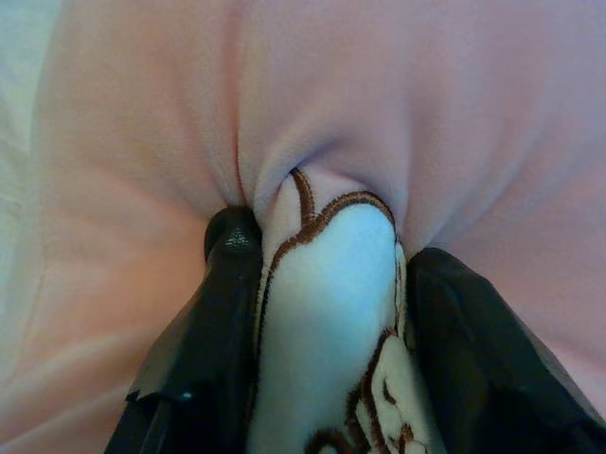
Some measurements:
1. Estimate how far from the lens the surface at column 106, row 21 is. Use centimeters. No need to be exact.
9 cm
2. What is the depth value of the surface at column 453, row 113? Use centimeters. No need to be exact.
8 cm
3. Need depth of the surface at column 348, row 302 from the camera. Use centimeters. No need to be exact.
7 cm
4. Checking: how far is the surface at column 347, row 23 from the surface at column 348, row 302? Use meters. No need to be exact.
0.05 m
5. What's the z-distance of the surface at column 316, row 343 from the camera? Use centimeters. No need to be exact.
7 cm
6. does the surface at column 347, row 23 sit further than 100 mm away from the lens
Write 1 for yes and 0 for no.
0
